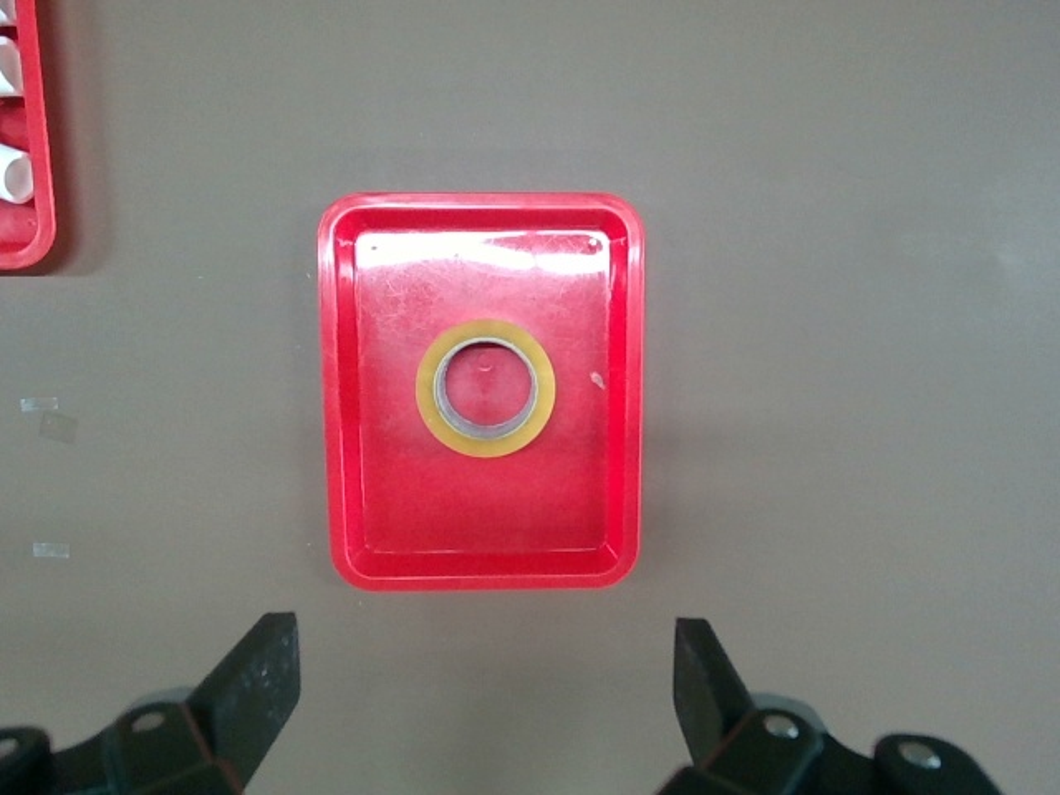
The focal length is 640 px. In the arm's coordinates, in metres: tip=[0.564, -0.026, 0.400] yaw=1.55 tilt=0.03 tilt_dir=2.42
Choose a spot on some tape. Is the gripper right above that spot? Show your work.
Tape: at (476, 439)
Going straight down, the gripper lands at: (506, 435)
Gap right in the image ≈ -0.025 m
Gap up in the image ≈ -0.004 m
Image right, in the arm's axes = (cos(yaw), sin(yaw)) = (cos(1.55), sin(1.55)) = (0.021, 1.000)
Image up, in the arm's axes = (-sin(yaw), cos(yaw)) = (-1.000, 0.021)
Move = gap right × image right + gap up × image up = -0.025 × (0.021, 1.000) + (-0.004) × (-1.000, 0.021) = (0.003, -0.025) m
Goal = tip + move = (0.564, -0.026) + (0.003, -0.025) = (0.567, -0.051) m
Distance to move = √(0.003² + (-0.025)²) = 0.025 m
Lined up (within 0.02 m)? 0.025 ≥ 0.02, so no
